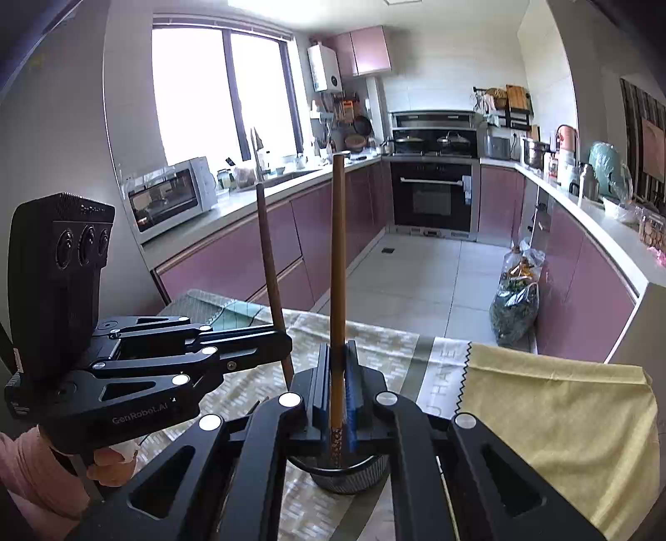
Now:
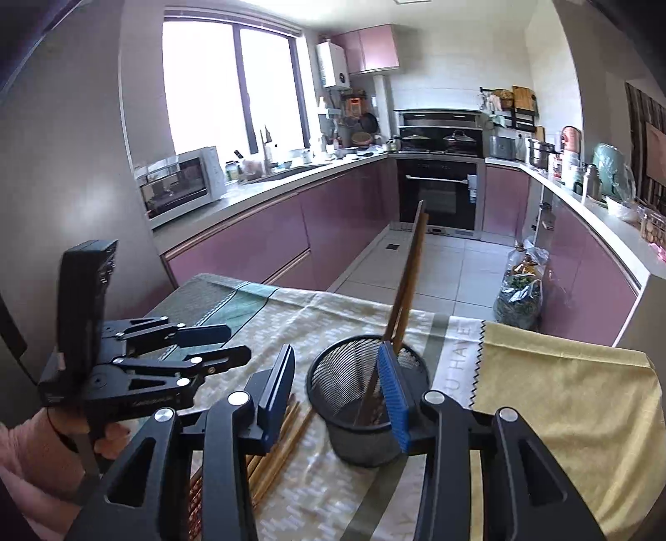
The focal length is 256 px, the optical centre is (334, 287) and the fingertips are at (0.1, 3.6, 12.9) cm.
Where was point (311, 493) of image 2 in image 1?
[290, 516]
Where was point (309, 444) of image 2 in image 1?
[289, 469]
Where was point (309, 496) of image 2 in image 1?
[288, 519]
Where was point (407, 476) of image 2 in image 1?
[382, 504]
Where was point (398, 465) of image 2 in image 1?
[373, 493]
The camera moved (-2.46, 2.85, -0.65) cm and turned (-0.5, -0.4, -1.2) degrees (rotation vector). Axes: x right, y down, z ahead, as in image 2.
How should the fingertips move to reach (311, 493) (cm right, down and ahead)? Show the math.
Match in image 1: (290, 516)
Lens distortion: too large to triangulate
Estimated depth ≈ 17.6 cm
Right of the camera ≈ -2.0 cm
Down from the camera ≈ 18.6 cm
Offset = (right, down, depth) - fingertips = (-2.0, 18.6, 17.6) - (0.1, 3.6, 12.9) = (-2.1, 15.0, 4.7) cm
Between the fingers? no
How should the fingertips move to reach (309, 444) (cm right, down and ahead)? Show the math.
Match in image 1: (289, 469)
Lens distortion: too large to triangulate
Estimated depth ≈ 22.2 cm
Right of the camera ≈ -2.5 cm
Down from the camera ≈ 15.7 cm
Offset = (right, down, depth) - fingertips = (-2.5, 15.7, 22.2) - (0.1, 3.6, 12.9) = (-2.6, 12.1, 9.3) cm
Between the fingers? no
